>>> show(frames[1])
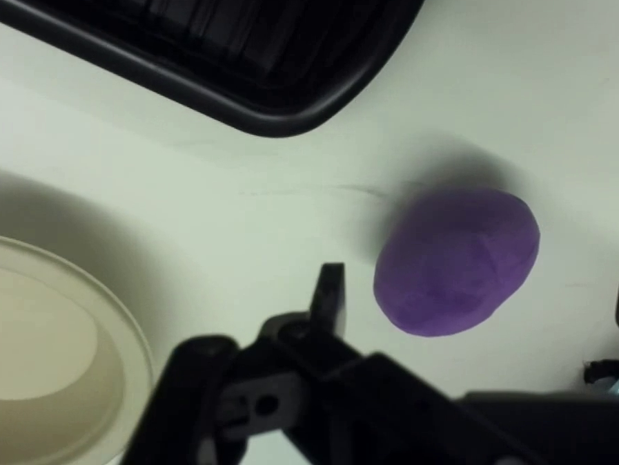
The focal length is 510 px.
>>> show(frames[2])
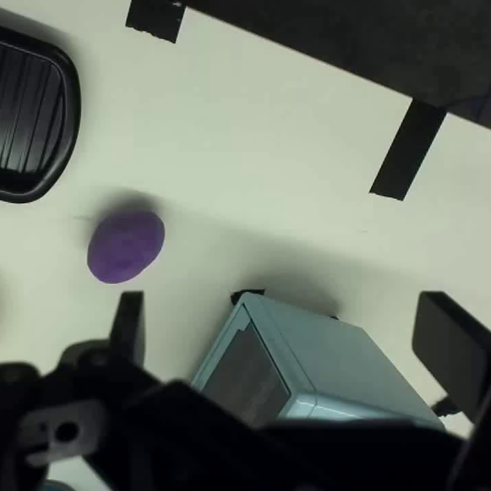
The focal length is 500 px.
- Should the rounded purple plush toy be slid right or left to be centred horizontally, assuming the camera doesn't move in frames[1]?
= left
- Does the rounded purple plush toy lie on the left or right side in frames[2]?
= left
